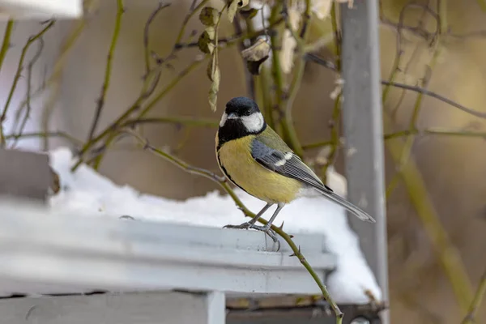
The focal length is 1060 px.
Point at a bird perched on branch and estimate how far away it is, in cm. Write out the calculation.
Pixel: (266, 164)
Edge pixels: (222, 120), (373, 222)
Size in pixels = sqrt((373 - 222)**2 + (222 - 120)**2) = 182 px
True size ~ 12.5 cm
Distance from the camera = focal length * true size / size in pixels = 1060 * 12.5 / 182 = 72.8 cm
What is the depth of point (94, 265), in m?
0.502
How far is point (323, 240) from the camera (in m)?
0.748
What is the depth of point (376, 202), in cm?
78.4
